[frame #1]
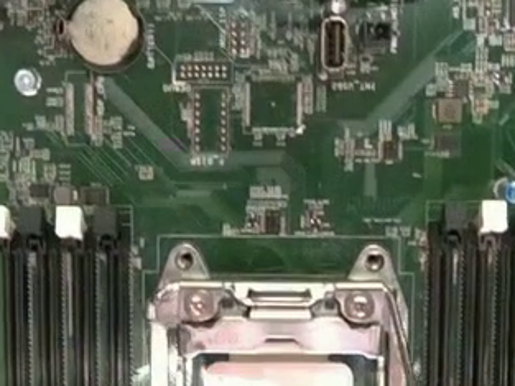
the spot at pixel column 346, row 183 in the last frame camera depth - 192mm
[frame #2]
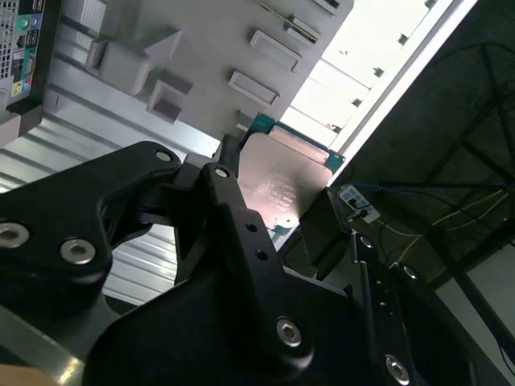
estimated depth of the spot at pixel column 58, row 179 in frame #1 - 194mm
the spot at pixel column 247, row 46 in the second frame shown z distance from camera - 341mm
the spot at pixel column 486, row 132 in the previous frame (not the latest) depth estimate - 191mm
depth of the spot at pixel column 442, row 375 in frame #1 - 192mm
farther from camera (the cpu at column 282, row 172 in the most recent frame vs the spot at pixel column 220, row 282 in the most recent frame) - The cpu at column 282, row 172 in the most recent frame
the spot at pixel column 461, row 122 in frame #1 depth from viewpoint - 191mm
